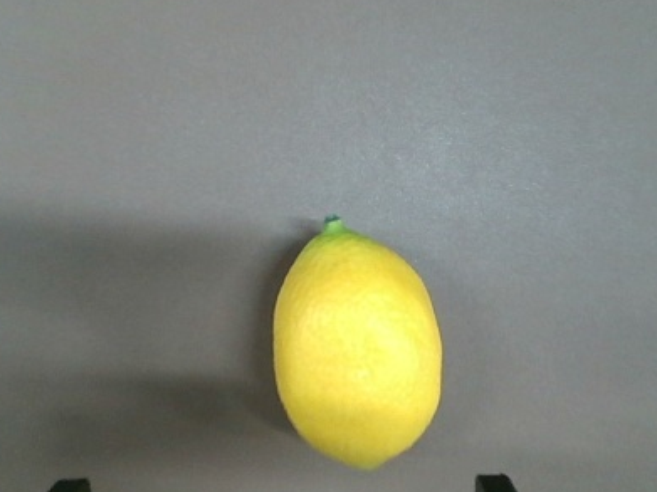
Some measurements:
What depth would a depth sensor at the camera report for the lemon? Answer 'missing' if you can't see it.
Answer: around 8.2 in
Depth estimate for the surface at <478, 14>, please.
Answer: around 10.4 in
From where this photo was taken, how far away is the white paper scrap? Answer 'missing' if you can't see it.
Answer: missing
